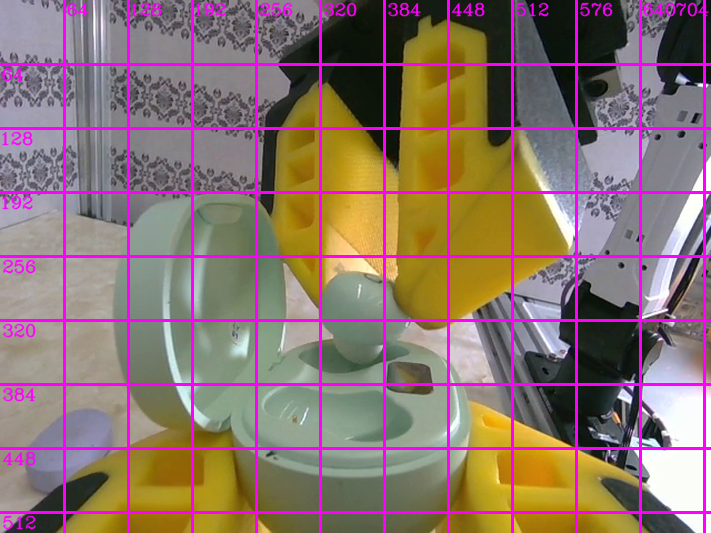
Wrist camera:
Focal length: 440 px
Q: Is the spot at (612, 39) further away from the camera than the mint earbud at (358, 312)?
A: Yes.
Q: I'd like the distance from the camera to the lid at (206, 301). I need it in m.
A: 0.081
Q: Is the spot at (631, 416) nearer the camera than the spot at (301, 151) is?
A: No.
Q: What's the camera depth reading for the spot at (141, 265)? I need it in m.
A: 0.060
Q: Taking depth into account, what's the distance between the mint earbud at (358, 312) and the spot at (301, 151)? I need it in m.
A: 0.053
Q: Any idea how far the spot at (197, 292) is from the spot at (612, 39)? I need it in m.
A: 0.118
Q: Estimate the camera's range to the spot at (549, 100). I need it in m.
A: 0.093
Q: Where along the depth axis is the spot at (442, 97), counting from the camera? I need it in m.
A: 0.089
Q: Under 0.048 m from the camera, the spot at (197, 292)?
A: No.
